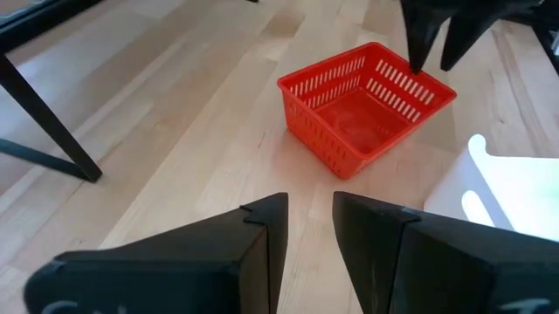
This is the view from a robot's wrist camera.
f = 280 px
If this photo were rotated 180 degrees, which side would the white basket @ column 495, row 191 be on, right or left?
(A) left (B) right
A
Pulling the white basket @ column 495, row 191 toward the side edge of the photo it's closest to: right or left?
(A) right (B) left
A
